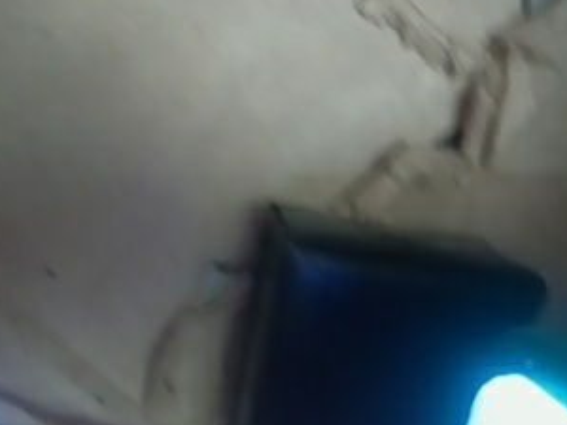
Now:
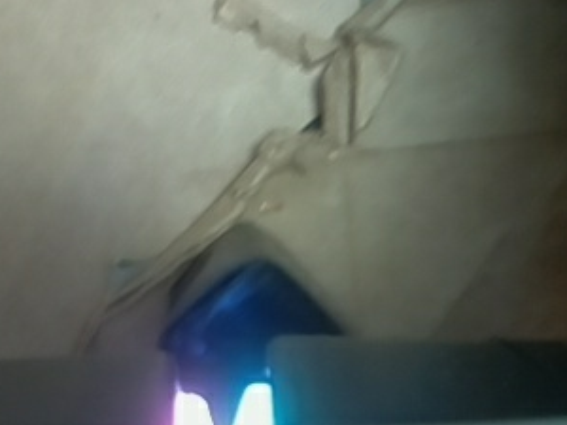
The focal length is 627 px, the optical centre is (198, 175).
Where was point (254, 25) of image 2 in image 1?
[399, 22]
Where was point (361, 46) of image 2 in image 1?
[519, 63]
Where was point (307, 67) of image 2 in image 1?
[451, 76]
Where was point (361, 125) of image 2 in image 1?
[501, 148]
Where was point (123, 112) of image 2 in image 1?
[241, 105]
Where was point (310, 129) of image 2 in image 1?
[447, 146]
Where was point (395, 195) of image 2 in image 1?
[521, 225]
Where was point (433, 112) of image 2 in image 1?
out of view
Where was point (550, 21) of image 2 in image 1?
out of view
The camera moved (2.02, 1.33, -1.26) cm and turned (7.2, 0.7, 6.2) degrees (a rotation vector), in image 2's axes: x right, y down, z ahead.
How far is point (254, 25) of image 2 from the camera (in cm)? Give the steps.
Match in image 1: (399, 22)
Lens distortion: small
Corrected for the turn = (399, 22) rotated by (-7.2, -0.7, -6.2) degrees = (373, 84)
Disparity in x = 373 − 254 = 119 px
Pixels from centre = 373 − 198 = 175 px
Depth = (focal length × move right − pixels from centre × move ahead) ÷ disparity = (627 × 2.02 − 175 × (-1.26)) ÷ 119 = (1266.54 − (-220.5)) ÷ 119 = 1487.04 ÷ 119 = 12.5 cm
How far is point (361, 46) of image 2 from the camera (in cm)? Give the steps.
Match in image 1: (519, 63)
Lens distortion: too large to triangulate
Depth by eye ≈ 12.1 cm
